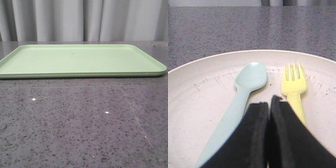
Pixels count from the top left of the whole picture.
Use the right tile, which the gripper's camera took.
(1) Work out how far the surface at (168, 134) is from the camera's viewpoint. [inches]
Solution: 10.1 inches or so.
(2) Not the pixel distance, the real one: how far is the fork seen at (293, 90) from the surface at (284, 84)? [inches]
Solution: approx 0.7 inches
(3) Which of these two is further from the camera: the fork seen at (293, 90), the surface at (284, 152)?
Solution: That's the fork seen at (293, 90).
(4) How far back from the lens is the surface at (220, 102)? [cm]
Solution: It's roughly 30.2 centimetres from the lens.
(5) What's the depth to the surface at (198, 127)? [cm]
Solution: Estimated at 26.9 centimetres.
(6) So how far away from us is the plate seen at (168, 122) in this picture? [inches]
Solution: Its depth is about 10.6 inches.
